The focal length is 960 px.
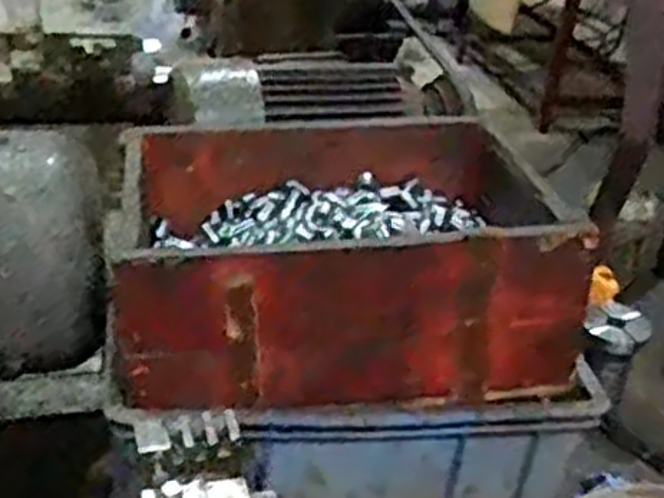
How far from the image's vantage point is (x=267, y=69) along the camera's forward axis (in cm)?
106.0

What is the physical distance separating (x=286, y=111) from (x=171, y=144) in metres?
0.240

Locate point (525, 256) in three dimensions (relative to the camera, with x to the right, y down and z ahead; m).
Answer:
(0.140, 0.005, 0.693)

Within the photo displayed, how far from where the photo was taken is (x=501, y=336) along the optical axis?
28.55 inches

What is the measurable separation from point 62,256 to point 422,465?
1.086ft

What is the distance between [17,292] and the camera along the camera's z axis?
66.9cm

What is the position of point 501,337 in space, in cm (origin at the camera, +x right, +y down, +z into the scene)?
(12.9, 6.8, 72.5)

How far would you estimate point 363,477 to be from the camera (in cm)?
76.9

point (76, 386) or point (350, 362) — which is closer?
point (350, 362)

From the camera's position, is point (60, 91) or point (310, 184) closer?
point (310, 184)

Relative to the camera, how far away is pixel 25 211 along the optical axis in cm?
67.4

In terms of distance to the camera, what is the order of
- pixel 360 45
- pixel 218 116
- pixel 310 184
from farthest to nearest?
pixel 360 45
pixel 218 116
pixel 310 184

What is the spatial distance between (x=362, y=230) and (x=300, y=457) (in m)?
0.191

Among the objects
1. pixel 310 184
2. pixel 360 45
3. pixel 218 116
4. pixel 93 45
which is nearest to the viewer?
pixel 310 184

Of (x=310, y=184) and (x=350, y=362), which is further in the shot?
(x=310, y=184)

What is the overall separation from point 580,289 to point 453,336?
0.103m

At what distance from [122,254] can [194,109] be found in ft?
1.231

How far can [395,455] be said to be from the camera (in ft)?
2.514

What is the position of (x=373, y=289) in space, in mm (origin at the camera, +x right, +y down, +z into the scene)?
(30, 29, 685)

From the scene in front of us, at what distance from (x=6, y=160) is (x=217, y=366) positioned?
221 mm

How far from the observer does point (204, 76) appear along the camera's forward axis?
1.033 meters

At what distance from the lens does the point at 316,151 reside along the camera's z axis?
872mm

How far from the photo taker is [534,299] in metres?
0.713
